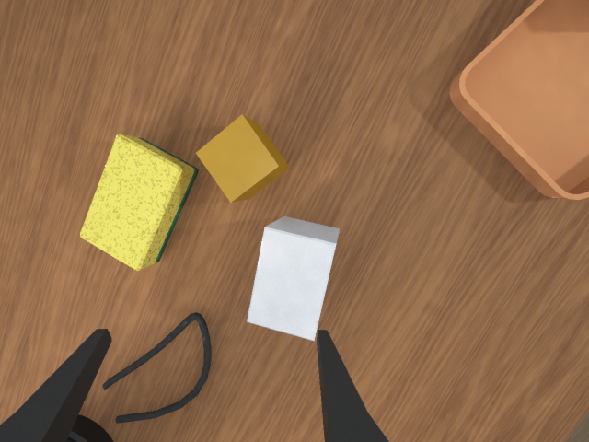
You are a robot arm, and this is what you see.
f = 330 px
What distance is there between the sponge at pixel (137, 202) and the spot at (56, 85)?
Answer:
~0.130m
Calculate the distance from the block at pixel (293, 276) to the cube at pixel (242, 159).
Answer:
~0.079m
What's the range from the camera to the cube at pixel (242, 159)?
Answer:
~0.205m
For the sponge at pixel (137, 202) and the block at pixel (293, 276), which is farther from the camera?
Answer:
the sponge
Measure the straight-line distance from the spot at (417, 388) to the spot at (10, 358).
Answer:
~0.365m
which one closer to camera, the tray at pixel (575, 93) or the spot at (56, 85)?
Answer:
the tray at pixel (575, 93)
